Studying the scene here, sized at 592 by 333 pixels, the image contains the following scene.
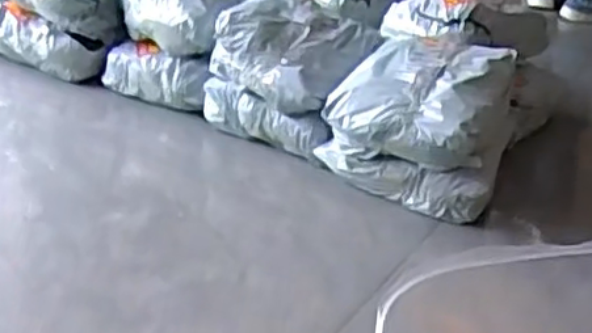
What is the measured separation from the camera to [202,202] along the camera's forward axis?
1638 mm

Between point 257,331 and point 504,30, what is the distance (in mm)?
937

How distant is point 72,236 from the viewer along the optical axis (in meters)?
1.404

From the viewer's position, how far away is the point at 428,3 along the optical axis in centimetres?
186.8

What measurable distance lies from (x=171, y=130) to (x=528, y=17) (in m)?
0.839

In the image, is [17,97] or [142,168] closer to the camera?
[142,168]

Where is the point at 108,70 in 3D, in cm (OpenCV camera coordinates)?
(-42.2, -21.7, 189.7)

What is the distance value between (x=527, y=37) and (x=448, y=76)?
39.6cm

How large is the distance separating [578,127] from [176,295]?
1.871 meters

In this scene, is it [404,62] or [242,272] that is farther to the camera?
[404,62]

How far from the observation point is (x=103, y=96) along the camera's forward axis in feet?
6.245

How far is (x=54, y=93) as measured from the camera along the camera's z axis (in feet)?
6.200

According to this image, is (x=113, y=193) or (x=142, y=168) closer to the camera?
(x=113, y=193)

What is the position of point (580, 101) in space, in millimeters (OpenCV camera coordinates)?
(928, -212, 2737)

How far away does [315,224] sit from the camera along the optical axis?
1580mm

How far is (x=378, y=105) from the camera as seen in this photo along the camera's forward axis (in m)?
1.575

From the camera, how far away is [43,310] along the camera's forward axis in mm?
1240

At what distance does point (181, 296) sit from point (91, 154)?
427 mm

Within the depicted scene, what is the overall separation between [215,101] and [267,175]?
0.638 feet

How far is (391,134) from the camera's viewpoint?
155.8 centimetres

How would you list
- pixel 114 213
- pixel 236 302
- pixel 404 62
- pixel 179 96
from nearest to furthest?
1. pixel 236 302
2. pixel 114 213
3. pixel 404 62
4. pixel 179 96

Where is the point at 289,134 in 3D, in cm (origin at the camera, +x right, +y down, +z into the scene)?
(-1.3, -6.6, 172.5)

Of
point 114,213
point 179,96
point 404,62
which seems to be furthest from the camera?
point 179,96
